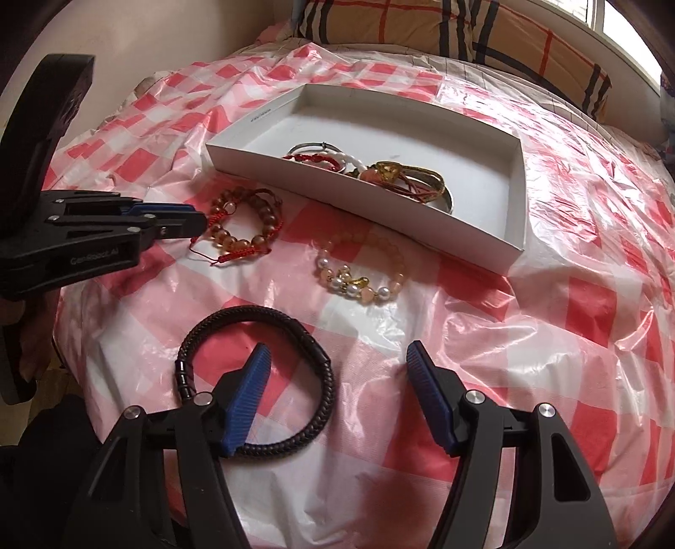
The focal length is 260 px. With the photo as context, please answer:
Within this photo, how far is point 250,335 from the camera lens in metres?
0.126

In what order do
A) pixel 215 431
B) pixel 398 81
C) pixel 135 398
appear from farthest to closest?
pixel 398 81, pixel 135 398, pixel 215 431

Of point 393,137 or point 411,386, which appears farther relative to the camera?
point 393,137

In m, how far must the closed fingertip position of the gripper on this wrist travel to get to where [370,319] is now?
0.026

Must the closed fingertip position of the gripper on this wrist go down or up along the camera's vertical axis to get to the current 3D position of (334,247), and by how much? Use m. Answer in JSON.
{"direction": "up", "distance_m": 0.061}

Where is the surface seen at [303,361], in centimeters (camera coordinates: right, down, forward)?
(-1.7, 3.7, 11.9)

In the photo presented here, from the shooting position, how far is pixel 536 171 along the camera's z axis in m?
0.209

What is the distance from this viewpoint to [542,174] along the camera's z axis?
0.205 meters

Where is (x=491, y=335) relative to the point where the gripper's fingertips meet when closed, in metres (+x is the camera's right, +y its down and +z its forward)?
(0.089, -0.006, 0.004)

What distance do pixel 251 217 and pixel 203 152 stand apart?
14.3cm

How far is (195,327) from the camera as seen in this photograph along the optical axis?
0.119 m

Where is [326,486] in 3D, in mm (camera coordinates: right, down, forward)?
(-5, 82, 82)

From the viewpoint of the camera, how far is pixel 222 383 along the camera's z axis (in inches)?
3.28

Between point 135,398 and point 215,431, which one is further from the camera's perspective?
point 135,398

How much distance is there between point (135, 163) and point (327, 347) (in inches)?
14.84

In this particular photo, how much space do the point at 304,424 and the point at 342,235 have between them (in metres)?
0.127

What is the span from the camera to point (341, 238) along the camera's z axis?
0.599 ft

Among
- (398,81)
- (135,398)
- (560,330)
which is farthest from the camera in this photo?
(398,81)

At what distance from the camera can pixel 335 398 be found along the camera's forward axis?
0.107 metres

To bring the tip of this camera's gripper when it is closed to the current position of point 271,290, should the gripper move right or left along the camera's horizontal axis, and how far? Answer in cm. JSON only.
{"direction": "left", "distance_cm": 4.2}

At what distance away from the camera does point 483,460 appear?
4.7 centimetres

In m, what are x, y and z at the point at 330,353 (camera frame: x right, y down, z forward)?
(-0.004, 0.034, 0.123)

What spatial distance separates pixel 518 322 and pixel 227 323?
0.179 meters

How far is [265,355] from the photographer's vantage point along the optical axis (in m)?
0.106

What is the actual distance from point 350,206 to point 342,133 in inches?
5.16

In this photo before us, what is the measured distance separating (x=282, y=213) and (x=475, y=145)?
0.234m

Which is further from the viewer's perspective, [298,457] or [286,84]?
[286,84]
